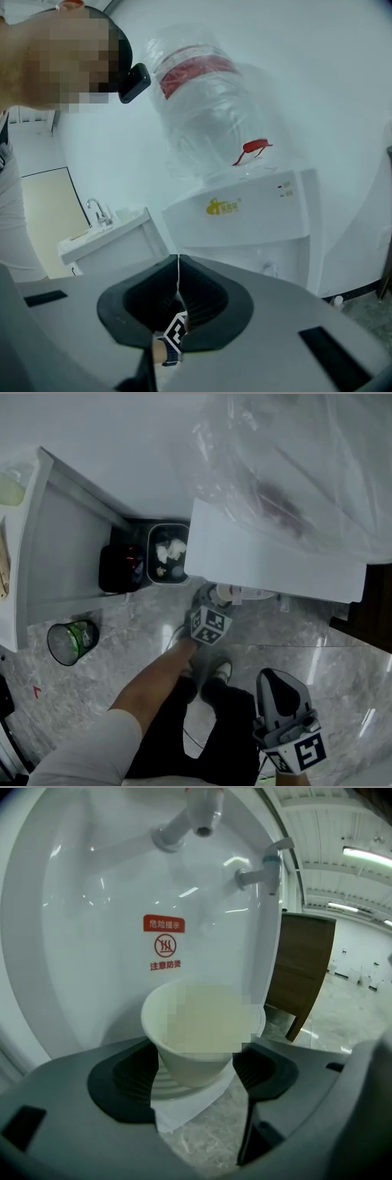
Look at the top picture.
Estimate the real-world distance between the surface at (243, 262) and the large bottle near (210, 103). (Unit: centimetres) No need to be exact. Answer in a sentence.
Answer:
distance from the surface at (243, 262) to the large bottle near (210, 103) is roughly 31 cm
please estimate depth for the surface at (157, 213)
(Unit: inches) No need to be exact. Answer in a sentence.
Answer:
In this image, the depth of the surface at (157, 213) is roughly 28 in.
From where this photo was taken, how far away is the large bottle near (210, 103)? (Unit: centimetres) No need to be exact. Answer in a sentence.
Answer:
From where the picture was taken, the large bottle near (210, 103) is about 21 cm away.
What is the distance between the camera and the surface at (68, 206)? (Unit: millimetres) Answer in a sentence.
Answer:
The depth of the surface at (68, 206) is 1181 mm.
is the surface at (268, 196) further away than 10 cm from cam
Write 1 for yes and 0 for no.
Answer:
1
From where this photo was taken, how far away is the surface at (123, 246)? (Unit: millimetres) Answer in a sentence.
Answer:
From the lens, the surface at (123, 246) is about 575 mm away.
